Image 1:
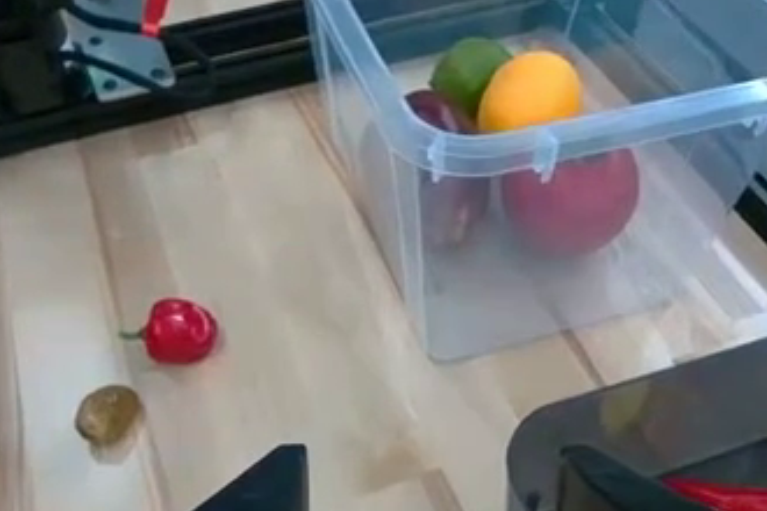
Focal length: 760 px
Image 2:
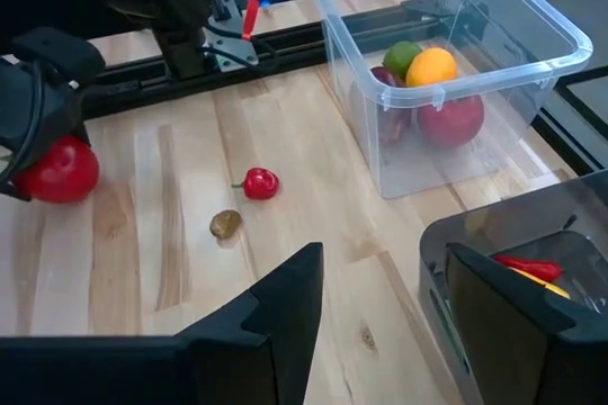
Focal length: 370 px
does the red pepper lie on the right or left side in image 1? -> left
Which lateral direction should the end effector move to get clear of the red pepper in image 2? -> left
